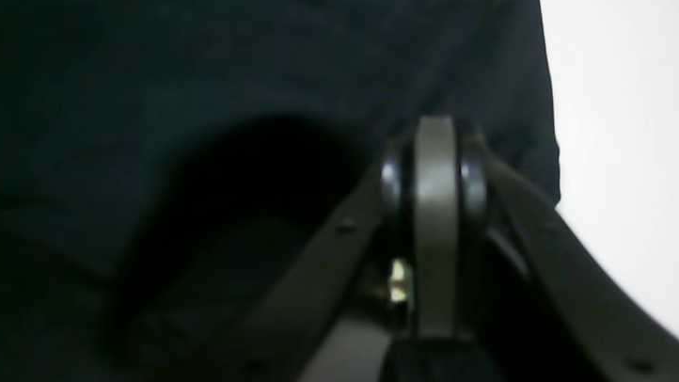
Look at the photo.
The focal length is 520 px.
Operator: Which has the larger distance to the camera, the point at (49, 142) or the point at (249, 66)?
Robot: The point at (249, 66)
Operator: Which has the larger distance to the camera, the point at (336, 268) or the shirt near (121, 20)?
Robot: The shirt near (121, 20)
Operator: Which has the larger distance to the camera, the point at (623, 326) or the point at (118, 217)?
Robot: The point at (118, 217)
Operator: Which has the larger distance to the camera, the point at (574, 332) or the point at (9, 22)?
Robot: The point at (9, 22)
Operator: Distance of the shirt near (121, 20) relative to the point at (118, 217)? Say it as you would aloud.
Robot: Three inches
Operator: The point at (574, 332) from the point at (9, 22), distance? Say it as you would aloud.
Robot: Nine inches
